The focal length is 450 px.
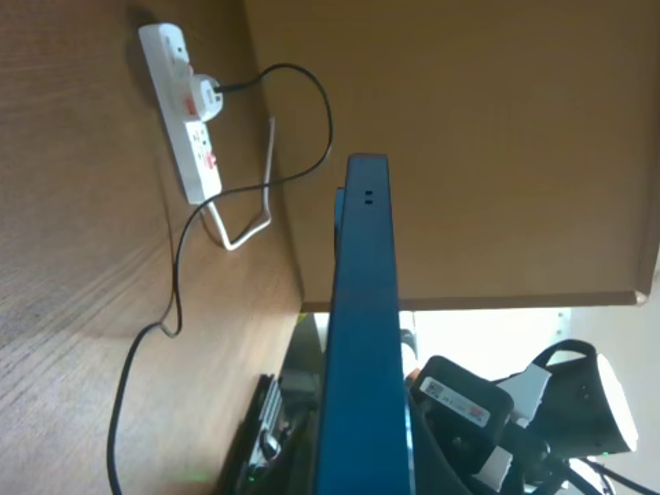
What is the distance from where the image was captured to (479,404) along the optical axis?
185mm

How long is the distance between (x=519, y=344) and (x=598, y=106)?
7.863 feet

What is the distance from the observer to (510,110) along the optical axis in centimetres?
82.6

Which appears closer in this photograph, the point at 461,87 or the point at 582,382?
the point at 582,382

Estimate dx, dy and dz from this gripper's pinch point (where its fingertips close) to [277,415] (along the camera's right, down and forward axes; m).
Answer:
(-0.097, 0.254, 0.678)

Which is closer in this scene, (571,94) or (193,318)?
(193,318)

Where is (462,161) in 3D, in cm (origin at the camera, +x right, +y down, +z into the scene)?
(27.0, -17.4, 88.3)

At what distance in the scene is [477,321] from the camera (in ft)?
9.32

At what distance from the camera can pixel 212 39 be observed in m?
0.69

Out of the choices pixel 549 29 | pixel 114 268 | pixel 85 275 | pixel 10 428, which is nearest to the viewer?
pixel 10 428

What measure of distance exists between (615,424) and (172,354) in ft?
1.44

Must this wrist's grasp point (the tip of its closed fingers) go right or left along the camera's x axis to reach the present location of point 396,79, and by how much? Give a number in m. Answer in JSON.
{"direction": "right", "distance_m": 0.120}

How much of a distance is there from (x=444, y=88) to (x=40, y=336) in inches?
29.32

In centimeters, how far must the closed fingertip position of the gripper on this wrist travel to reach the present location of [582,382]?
21.4

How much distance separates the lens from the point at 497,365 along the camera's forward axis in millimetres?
2969

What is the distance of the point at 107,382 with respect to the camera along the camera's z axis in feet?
1.35

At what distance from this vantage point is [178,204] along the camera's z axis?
0.55 meters

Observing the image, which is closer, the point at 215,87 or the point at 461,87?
the point at 215,87

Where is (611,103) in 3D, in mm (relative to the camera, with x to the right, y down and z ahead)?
(529, -271, 788)

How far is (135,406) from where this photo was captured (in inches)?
17.56

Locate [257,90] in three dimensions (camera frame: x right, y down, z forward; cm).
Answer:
(-13.6, -30.1, 87.1)

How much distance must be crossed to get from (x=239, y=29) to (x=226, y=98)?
0.584 ft

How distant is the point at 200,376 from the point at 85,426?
0.19 meters

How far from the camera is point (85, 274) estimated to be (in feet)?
1.30

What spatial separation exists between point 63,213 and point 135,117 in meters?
0.15

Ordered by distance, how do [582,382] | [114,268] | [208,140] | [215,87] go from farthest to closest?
[208,140] → [215,87] → [114,268] → [582,382]

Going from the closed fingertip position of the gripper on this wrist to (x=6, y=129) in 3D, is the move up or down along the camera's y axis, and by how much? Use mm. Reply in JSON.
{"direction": "up", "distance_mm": 117}
